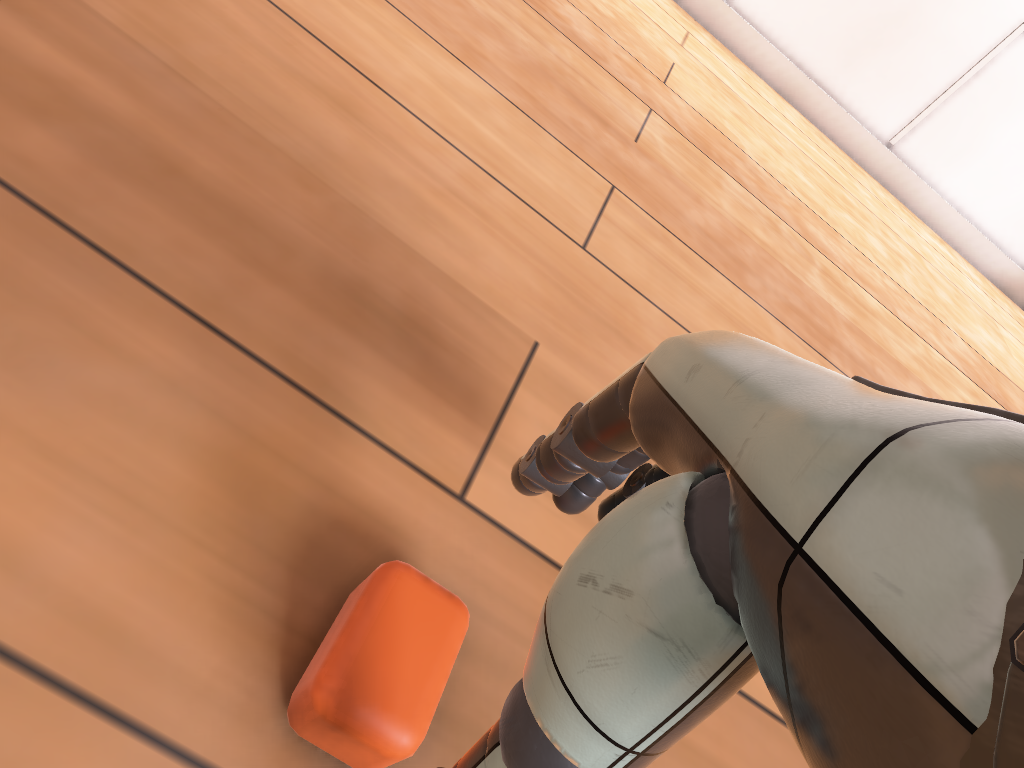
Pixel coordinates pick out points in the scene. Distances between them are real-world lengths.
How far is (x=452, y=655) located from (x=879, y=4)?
1.32 metres

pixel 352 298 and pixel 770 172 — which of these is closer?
pixel 352 298

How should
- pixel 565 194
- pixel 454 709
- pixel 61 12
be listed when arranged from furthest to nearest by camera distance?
1. pixel 565 194
2. pixel 61 12
3. pixel 454 709

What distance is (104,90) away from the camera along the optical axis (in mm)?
286

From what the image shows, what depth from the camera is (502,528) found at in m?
0.27

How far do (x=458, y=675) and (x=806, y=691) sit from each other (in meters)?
0.18

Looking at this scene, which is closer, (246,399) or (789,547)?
(789,547)

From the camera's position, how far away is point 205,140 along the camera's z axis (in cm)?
30.2

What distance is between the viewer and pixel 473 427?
29.0 centimetres

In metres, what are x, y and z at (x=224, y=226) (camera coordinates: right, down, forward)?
(-0.125, -0.069, 0.278)

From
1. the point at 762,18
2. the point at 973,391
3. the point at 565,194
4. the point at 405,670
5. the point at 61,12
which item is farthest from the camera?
the point at 762,18

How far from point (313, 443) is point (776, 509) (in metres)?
0.20

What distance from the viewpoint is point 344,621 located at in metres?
0.18

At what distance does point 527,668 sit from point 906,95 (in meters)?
1.39

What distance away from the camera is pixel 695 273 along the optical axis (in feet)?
1.71

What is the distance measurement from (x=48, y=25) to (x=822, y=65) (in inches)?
48.84

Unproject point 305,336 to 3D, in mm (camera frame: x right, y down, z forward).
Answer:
(-87, -20, 268)

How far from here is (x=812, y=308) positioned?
626mm

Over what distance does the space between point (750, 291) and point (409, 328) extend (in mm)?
371

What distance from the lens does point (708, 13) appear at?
115.5 cm

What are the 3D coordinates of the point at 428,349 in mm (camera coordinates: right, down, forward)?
(-40, -16, 303)

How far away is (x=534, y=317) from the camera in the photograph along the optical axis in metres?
0.36

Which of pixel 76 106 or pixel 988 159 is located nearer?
pixel 76 106
